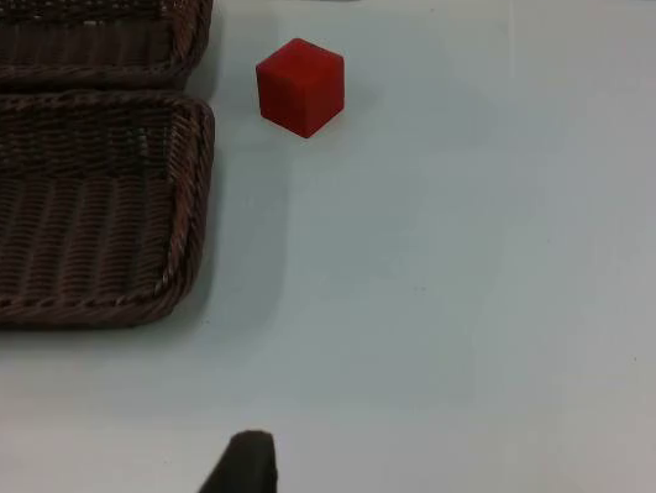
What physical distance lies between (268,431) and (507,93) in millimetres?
360

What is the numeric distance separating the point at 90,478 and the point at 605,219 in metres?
0.378

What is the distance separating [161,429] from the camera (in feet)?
1.396

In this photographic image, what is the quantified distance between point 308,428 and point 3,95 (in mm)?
319

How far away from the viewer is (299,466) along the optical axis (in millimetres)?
410

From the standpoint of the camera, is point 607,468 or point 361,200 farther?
point 361,200

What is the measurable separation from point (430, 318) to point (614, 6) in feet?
1.346

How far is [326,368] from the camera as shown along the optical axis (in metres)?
0.453

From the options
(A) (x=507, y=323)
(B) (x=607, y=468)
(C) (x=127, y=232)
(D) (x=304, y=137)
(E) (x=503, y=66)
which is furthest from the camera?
(E) (x=503, y=66)

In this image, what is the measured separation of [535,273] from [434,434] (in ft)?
0.464

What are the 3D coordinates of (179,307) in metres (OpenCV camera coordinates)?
(-0.096, 0.039, 0.485)

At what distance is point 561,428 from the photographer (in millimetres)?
426

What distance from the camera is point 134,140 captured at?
53.8 cm

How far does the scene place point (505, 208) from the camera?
0.544m

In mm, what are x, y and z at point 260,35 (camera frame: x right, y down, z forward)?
(-62, -192, 695)

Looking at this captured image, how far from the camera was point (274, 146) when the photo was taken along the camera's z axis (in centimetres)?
59.1

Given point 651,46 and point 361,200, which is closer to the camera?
point 361,200

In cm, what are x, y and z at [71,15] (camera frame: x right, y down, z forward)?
(-23.0, -20.6, 68.2)

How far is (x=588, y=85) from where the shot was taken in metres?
0.638

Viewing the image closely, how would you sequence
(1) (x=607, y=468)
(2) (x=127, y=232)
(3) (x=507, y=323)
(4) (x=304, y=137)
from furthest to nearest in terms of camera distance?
(4) (x=304, y=137) → (2) (x=127, y=232) → (3) (x=507, y=323) → (1) (x=607, y=468)

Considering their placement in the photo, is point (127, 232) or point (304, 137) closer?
point (127, 232)

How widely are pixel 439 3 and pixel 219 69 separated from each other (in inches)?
8.76

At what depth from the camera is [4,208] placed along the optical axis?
52.9 cm
